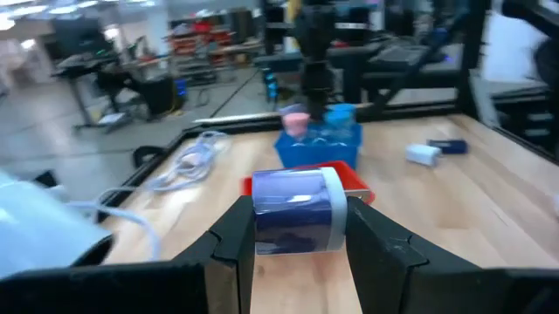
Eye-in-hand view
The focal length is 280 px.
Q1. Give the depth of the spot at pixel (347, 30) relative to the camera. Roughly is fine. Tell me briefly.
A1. I'd estimate 49 cm.

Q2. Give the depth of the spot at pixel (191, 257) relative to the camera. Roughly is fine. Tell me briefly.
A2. I'd estimate 6 cm.

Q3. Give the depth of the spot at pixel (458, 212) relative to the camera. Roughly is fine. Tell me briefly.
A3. I'd estimate 37 cm.

